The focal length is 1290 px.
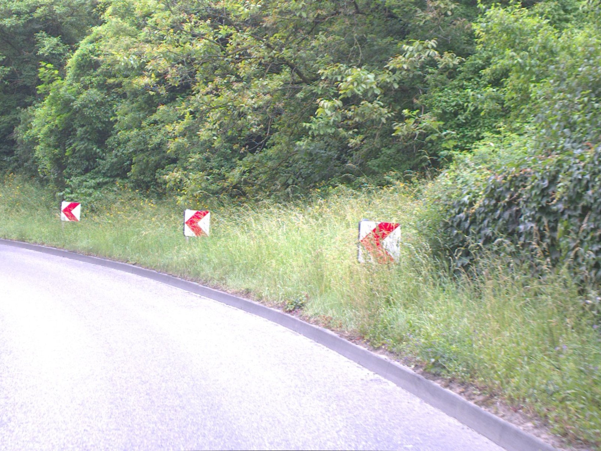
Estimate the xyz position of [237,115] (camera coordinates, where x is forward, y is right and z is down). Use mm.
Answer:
(30273, -1492, -2560)

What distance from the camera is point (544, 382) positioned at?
844cm

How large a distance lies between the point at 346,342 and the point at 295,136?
17.2 metres

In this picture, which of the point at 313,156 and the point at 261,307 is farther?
the point at 313,156

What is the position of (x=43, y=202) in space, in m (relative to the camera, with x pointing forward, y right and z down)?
(41.93, -8.39, -0.76)

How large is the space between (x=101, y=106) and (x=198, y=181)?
7.14 meters

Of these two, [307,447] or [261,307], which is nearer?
[307,447]

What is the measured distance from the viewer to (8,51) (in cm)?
4621

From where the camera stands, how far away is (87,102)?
38643 mm

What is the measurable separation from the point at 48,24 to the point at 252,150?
634 inches

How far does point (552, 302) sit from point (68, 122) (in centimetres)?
3099

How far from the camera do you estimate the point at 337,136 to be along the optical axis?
28.9 m

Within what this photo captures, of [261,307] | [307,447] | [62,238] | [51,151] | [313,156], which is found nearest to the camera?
[307,447]

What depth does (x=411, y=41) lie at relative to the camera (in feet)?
83.5

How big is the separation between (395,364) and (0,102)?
3879 cm

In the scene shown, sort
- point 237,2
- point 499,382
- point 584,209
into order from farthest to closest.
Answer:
point 237,2 > point 584,209 > point 499,382

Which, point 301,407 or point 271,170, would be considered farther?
point 271,170

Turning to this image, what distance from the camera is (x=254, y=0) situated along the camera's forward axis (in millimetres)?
27221

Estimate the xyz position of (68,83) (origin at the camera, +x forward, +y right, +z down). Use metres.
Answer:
(39.30, -7.10, -4.30)

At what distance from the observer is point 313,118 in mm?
29462

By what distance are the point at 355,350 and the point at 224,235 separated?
8.73 metres

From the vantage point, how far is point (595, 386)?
25.0 feet

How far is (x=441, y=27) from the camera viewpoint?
24718 mm
